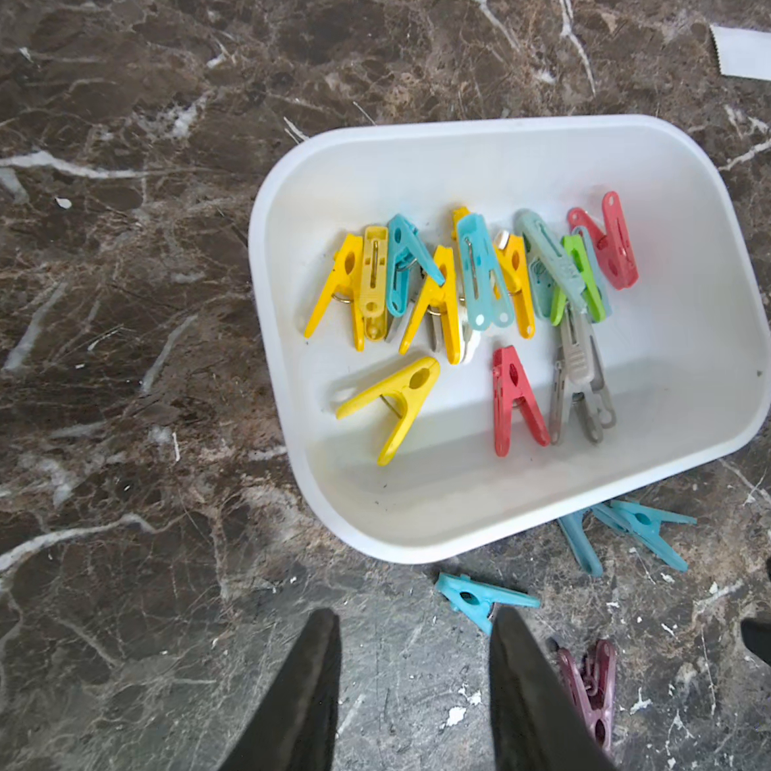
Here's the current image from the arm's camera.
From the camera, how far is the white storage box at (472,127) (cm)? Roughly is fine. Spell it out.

nineteen centimetres

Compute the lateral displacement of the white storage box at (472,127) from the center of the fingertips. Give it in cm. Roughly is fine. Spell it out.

right: three centimetres

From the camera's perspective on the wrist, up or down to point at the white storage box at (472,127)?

up

